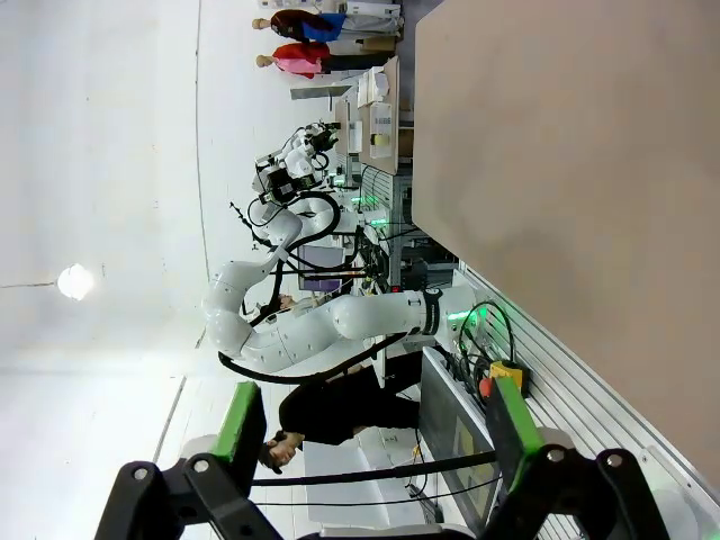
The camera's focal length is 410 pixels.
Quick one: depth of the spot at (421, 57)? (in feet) 3.3
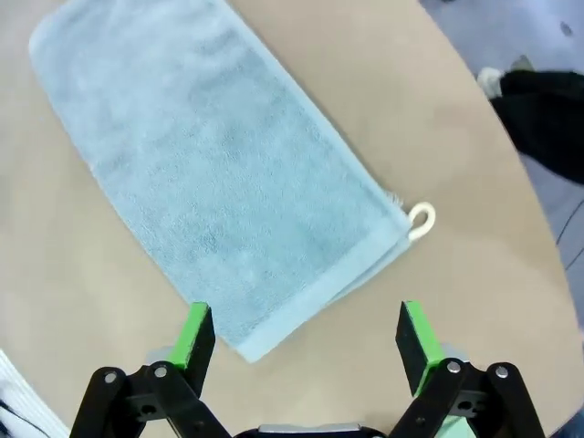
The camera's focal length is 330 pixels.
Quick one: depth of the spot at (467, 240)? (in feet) 0.8
